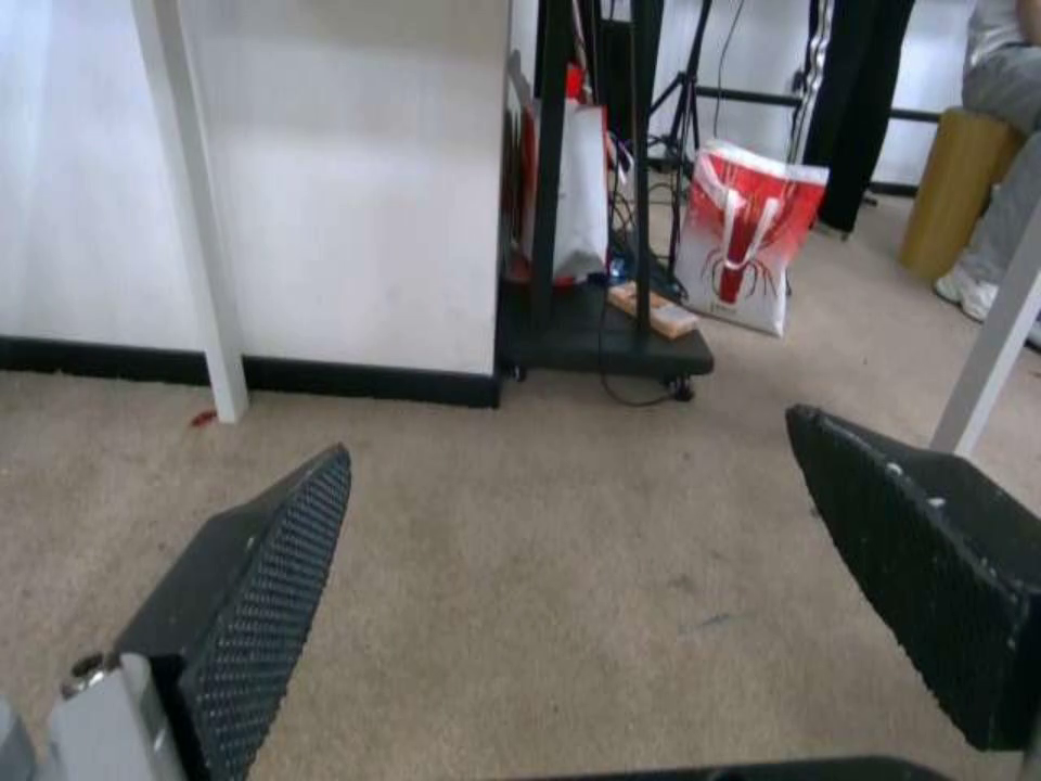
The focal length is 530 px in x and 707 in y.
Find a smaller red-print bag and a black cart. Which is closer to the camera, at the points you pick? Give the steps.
Smaller red-print bag: pixel (749, 240), depth ≈ 123.8 cm
Black cart: pixel (598, 327), depth ≈ 105.6 cm
Comparison: 105.6 < 123.8
Closer: black cart
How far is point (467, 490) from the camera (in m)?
0.784
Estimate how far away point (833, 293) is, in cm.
160.4
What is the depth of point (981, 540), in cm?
7.2
